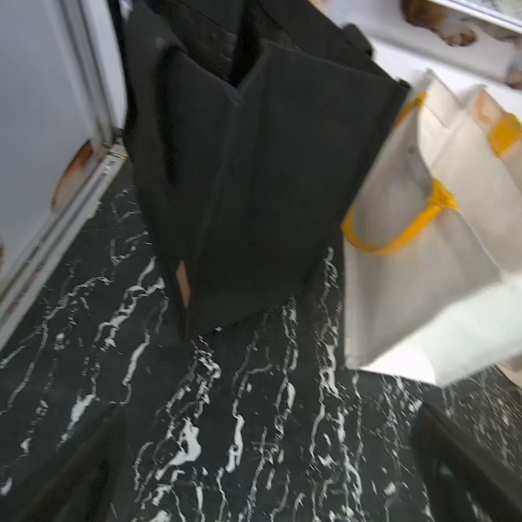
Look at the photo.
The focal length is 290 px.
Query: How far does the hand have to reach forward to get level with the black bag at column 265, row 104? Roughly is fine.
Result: 19 centimetres
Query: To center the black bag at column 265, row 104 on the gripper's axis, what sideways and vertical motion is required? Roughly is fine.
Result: 1 centimetre to the left and 8 centimetres up
